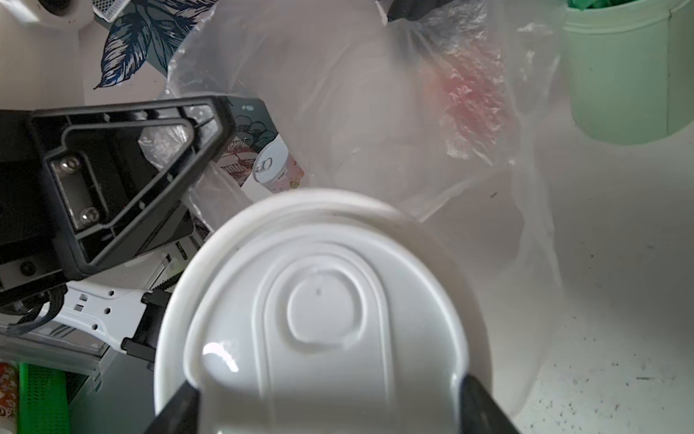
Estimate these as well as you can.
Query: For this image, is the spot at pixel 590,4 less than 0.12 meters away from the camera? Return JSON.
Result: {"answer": false}
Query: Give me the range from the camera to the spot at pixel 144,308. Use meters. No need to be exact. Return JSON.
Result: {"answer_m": 0.42}
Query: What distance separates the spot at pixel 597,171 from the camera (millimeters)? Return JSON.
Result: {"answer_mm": 377}
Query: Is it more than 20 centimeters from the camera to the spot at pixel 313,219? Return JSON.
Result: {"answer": false}
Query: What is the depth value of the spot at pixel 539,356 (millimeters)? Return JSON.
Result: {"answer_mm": 345}
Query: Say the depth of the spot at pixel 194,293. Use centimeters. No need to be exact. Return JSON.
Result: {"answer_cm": 9}
